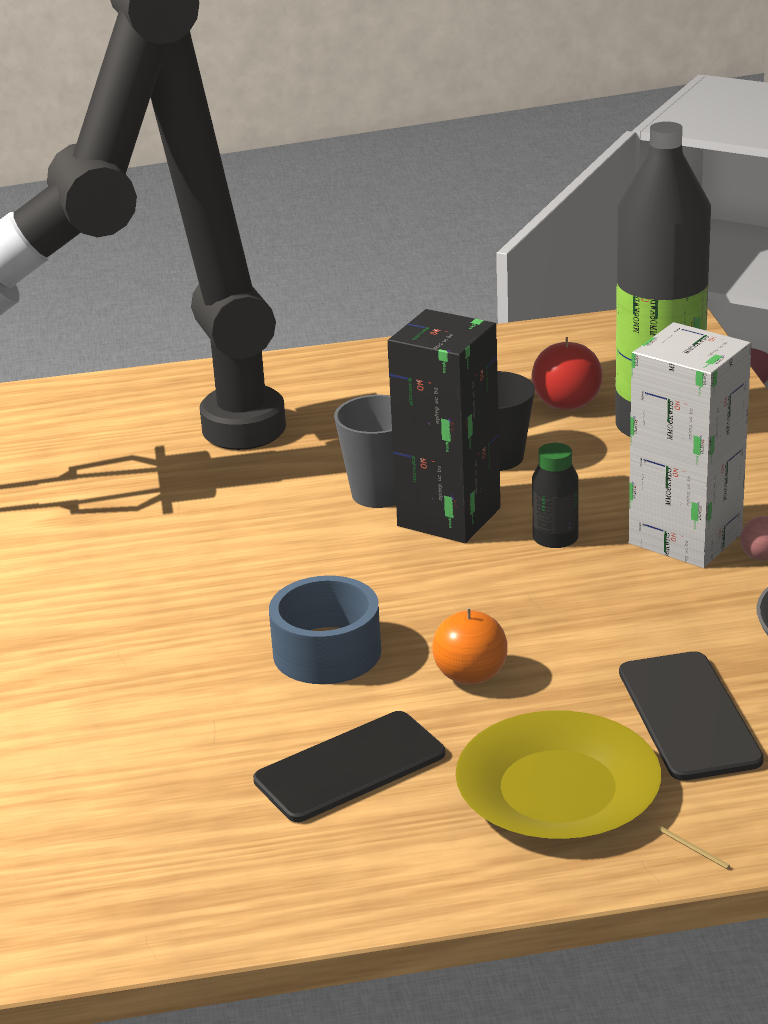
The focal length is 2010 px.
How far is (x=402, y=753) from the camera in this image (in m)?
1.571

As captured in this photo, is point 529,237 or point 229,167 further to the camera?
point 229,167

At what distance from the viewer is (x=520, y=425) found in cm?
193.4

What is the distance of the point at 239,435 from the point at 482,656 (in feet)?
1.588

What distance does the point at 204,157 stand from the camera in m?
1.872

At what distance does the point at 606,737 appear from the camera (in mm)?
1568

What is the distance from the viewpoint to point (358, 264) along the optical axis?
4.611 m

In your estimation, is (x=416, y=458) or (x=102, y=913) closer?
(x=102, y=913)

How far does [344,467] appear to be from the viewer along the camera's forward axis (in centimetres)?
198.0

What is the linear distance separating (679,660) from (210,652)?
396mm

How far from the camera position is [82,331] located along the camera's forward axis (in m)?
4.377

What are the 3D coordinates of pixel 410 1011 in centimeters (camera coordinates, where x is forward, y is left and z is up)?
(258.3, -3.4, -64.2)

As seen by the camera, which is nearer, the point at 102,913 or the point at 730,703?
the point at 102,913

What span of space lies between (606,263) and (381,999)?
3.375 feet

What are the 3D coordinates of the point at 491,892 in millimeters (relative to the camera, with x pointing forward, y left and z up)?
(1441, -77, -273)

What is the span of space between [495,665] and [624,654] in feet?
0.398

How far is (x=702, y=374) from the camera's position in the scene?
1.697 metres

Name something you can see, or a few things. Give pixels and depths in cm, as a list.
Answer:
- box (445, 424): 179.2 cm
- phone (690, 716): 159.3 cm
